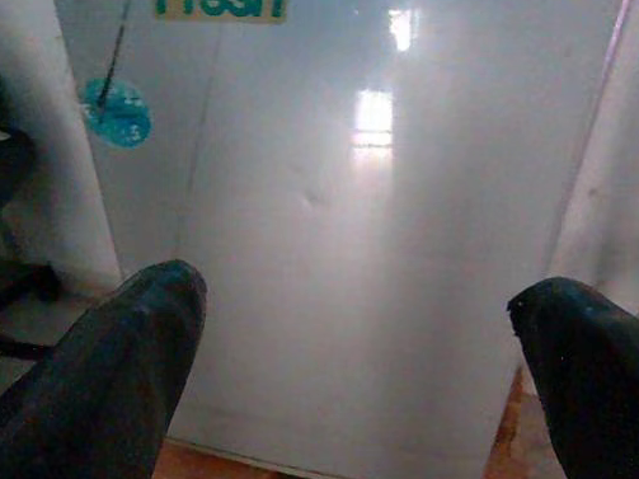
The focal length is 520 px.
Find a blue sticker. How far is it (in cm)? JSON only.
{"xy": [121, 121], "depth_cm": 46.6}
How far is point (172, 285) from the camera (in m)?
0.09
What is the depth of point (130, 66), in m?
0.44
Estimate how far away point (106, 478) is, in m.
0.07
